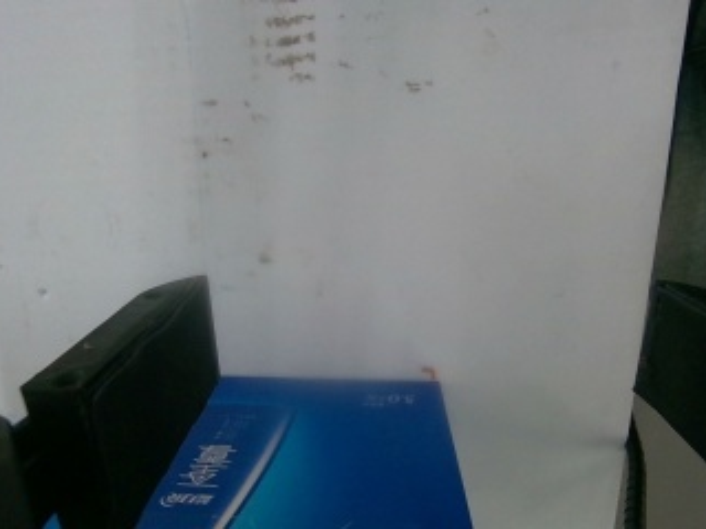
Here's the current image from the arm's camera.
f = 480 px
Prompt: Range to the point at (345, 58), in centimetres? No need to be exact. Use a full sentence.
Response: The depth of the point at (345, 58) is 29 cm.

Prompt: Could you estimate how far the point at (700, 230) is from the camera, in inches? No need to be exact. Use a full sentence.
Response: The camera sees the point at (700, 230) at a depth of 16 in.

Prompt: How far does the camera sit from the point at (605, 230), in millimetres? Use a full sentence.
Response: The range from the camera to the point at (605, 230) is 305 mm.

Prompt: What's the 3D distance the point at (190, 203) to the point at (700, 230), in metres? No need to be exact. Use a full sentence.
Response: A string stretched from the point at (190, 203) to the point at (700, 230) would measure 0.41 m.

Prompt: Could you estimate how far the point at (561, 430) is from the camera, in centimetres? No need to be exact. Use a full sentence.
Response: Looking through the camera, the point at (561, 430) is about 34 cm away.

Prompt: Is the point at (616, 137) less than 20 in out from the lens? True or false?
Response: true

